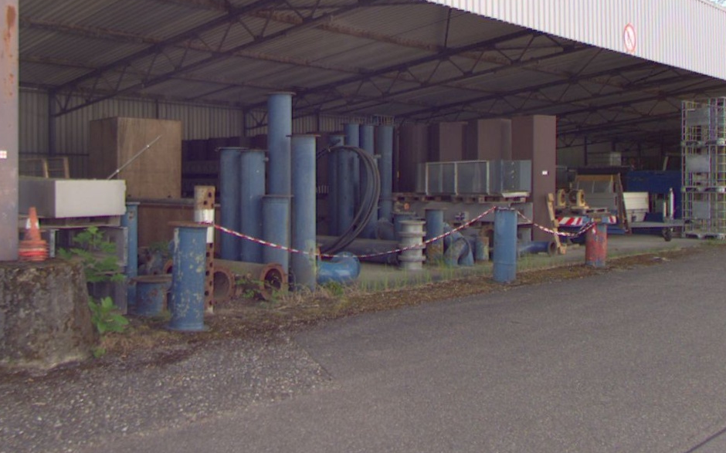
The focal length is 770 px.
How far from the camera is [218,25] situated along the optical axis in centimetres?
1723

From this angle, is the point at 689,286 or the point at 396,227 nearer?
the point at 689,286

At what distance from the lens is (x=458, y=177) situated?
15.6m

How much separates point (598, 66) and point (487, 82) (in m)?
3.62

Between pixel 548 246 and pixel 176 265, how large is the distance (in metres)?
9.61

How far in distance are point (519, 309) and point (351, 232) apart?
504cm

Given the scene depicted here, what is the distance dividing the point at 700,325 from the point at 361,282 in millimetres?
3853

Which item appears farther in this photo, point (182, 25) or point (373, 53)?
point (373, 53)

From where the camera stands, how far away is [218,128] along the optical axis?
26.2 metres

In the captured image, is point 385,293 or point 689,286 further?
point 689,286

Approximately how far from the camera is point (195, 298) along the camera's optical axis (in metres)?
7.09

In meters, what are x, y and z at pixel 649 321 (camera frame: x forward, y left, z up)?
(8.47, -2.87, -0.92)

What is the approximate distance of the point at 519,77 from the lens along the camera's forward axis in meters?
27.6

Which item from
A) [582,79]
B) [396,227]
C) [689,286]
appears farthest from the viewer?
[582,79]

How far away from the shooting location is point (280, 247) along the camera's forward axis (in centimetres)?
941

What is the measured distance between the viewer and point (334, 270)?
10063 mm

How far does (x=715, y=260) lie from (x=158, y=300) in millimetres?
11097

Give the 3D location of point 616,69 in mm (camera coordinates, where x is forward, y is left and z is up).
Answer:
(26298, -8116, 4985)

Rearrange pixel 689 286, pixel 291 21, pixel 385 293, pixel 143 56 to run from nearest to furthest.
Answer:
1. pixel 385 293
2. pixel 689 286
3. pixel 291 21
4. pixel 143 56

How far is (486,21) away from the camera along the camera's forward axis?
19.5 m

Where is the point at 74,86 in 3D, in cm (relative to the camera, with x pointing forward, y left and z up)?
(2018, 797, 374)

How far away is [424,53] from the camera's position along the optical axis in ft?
73.3

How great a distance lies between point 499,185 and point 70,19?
942 centimetres
